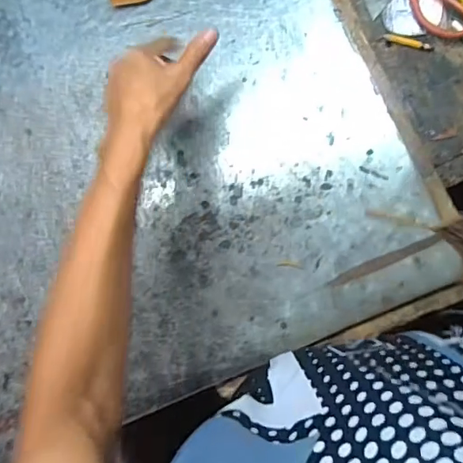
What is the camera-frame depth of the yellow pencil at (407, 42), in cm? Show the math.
Edges: (382, 37), (432, 47)
True span across the view ≈ 6.2 cm
Span in pixels = sqrt((432 - 382)^2 + (47 - 37)^2) = 51 px
Focal length ≈ 490 px
Distance from the camera = focal length * true span / span in pixels = 490 * 6.2 / 51 = 59.6 cm
